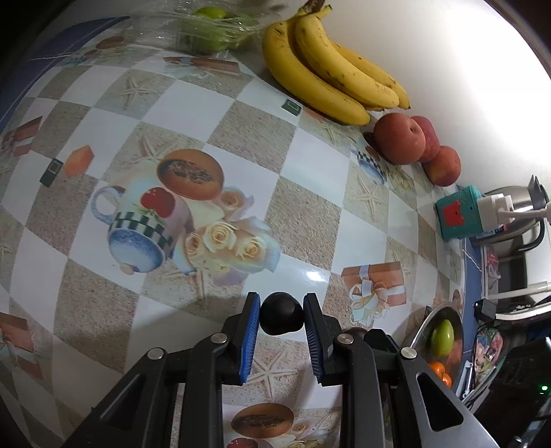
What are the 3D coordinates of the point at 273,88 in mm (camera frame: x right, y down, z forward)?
(-6, -171, 189)

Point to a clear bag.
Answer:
(209,30)

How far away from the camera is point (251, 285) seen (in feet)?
0.472

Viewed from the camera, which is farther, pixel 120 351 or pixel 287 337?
pixel 287 337

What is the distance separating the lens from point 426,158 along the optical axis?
26.2 centimetres

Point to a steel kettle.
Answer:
(516, 206)

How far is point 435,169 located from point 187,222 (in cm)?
37.9

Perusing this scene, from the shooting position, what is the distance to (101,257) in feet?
0.344

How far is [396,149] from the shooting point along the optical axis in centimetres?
21.5

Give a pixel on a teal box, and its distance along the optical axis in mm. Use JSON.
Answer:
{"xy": [458, 213], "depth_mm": 246}

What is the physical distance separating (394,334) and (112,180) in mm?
300

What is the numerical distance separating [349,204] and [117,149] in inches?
8.32

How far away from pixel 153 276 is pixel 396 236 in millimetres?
238

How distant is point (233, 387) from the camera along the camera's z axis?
0.403 feet

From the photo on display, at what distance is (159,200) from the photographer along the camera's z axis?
128 millimetres

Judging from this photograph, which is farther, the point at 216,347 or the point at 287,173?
the point at 287,173

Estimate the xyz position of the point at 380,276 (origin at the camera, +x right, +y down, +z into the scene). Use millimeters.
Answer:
(103, 34, 195)

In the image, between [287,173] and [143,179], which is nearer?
[143,179]

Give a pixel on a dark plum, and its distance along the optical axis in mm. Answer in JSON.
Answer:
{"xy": [280, 317], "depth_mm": 110}

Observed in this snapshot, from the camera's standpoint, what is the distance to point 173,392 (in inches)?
2.33

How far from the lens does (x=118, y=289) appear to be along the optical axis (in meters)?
0.107
